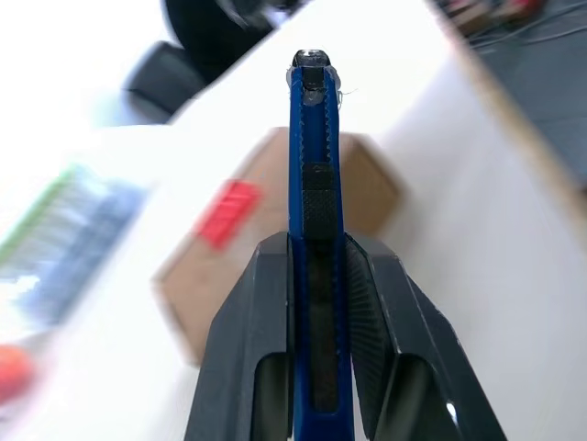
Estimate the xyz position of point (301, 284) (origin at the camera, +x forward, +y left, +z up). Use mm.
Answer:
(85, -2, -14)

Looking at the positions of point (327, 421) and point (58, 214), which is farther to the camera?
point (58, 214)

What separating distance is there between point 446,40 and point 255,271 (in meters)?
0.350

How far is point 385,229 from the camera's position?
221 millimetres

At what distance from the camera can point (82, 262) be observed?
1.776 feet

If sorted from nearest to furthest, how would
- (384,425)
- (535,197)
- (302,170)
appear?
(384,425) → (302,170) → (535,197)

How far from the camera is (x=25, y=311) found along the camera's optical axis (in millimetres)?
505

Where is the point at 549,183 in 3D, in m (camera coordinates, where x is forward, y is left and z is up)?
(0.175, -0.126, 0.019)

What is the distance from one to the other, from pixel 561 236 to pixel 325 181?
0.126 meters

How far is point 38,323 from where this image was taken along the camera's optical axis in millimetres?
508

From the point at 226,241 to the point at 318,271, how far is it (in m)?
0.160

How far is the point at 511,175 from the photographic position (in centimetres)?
19.3

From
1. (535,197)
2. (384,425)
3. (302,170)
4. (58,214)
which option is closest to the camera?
(384,425)

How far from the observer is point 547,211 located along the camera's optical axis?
0.548 ft

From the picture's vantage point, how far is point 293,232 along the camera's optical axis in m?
0.091

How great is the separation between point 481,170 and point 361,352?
176mm

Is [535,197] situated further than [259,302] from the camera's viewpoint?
Yes

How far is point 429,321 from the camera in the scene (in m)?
0.063

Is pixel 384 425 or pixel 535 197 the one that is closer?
pixel 384 425

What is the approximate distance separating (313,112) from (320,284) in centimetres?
5.1

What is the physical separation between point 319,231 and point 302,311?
0.020 m

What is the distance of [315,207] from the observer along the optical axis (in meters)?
0.092

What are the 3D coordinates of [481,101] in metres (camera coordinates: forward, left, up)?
(0.248, -0.131, 0.084)
